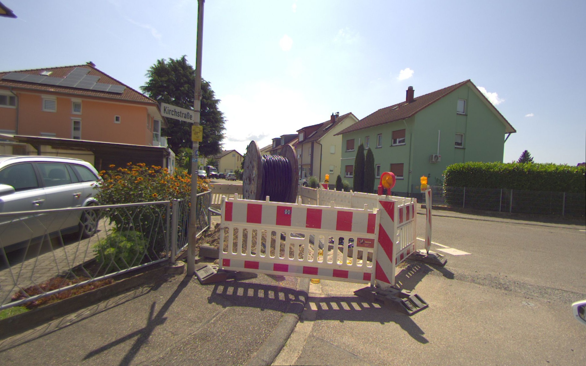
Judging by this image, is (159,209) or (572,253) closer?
(159,209)

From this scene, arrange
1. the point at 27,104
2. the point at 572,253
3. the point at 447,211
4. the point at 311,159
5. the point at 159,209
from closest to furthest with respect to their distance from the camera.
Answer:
the point at 159,209, the point at 572,253, the point at 447,211, the point at 27,104, the point at 311,159

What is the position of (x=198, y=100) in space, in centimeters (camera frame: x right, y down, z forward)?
(-130, -109, 402)

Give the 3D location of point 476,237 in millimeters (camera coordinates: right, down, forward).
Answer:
(4595, 1269, 7607)

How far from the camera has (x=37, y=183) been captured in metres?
4.63

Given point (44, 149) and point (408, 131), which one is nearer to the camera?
point (44, 149)

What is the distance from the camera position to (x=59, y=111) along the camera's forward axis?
24153mm

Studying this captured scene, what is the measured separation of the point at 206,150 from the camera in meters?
47.5

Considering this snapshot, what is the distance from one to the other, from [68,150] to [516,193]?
70.4 ft

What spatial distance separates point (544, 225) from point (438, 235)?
244 inches

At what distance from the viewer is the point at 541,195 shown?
1425 centimetres

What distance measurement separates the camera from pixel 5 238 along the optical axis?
3979mm

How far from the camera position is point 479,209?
589 inches

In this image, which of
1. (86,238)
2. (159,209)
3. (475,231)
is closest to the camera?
(159,209)

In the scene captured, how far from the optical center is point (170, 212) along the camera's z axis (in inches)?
162

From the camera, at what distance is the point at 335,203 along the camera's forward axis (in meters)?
8.53

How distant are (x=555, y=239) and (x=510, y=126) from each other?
24188 millimetres

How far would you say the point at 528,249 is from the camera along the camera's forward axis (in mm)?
6474

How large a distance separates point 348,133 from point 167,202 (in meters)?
30.2

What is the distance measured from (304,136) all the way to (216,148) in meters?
14.2

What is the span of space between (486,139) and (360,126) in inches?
434

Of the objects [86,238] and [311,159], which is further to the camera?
[311,159]

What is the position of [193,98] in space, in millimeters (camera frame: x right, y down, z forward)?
(-1350, -1117, 3998)
